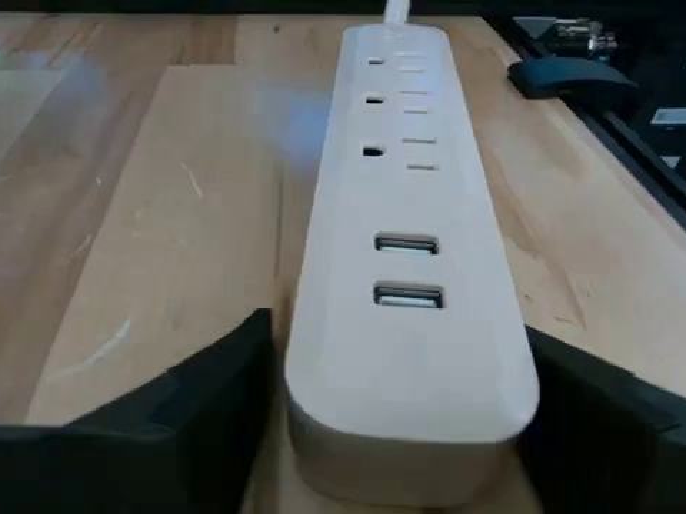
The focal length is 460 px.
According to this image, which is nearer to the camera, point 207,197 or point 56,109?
point 207,197

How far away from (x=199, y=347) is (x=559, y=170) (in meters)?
0.159

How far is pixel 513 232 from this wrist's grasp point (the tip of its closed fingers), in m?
0.077

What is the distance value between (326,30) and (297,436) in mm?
274

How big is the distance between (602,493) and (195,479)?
0.059 meters

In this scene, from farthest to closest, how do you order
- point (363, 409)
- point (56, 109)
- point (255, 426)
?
point (56, 109) > point (255, 426) > point (363, 409)

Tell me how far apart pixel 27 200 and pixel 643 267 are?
7.91 inches

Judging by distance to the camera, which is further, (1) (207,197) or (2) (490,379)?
(1) (207,197)

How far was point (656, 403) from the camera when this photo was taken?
2.62 inches

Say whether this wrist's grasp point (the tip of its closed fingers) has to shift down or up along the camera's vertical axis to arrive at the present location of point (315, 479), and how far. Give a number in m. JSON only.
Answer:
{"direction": "down", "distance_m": 0.020}

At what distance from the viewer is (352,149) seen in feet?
0.396

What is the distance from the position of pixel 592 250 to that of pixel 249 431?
0.128 metres

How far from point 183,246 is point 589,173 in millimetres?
162

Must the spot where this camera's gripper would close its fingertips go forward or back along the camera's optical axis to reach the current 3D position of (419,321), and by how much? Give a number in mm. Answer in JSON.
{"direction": "back", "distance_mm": 28}

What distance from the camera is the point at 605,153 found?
205 millimetres

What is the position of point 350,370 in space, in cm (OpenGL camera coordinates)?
(0.1, -1.8, -7.3)

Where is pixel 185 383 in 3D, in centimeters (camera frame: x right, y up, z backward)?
(-2.4, -1.9, -7.0)

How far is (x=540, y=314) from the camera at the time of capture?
0.439 ft

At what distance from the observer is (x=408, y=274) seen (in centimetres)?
8.9

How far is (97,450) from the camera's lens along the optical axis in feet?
0.138

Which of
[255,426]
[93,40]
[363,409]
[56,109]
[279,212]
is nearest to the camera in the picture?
[363,409]

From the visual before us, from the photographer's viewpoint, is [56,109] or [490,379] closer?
[490,379]

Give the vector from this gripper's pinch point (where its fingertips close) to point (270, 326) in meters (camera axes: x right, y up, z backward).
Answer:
(-0.026, 0.004, 0.000)

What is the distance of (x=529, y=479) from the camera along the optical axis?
90mm

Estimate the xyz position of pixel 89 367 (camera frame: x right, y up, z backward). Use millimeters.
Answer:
(-58, -25, -104)

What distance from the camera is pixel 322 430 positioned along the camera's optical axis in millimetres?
67

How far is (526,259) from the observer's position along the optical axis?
0.151 m
